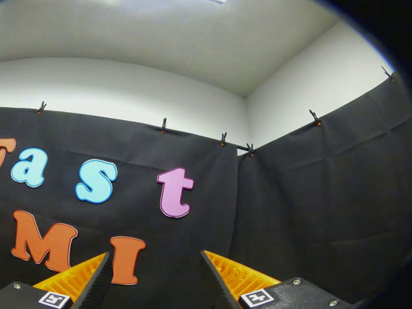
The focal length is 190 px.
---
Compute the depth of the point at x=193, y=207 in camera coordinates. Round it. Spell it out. twenty-seven inches
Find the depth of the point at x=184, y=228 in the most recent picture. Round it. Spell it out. twenty-five inches
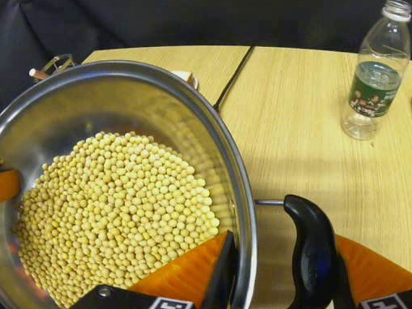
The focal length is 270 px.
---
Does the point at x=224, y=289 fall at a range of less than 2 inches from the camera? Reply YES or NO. NO
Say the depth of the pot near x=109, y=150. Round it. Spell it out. nine inches
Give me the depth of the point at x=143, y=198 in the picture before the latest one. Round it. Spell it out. twenty-five inches
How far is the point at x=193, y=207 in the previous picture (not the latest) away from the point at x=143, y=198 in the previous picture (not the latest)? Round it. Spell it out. eight inches
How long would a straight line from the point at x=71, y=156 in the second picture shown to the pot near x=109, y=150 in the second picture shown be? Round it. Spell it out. two inches
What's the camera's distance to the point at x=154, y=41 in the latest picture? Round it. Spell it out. twenty-five inches
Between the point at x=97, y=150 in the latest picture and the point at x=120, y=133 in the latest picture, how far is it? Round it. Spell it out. one inch
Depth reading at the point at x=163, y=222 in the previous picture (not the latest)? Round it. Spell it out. twenty-four inches
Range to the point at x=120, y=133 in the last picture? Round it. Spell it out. ten inches
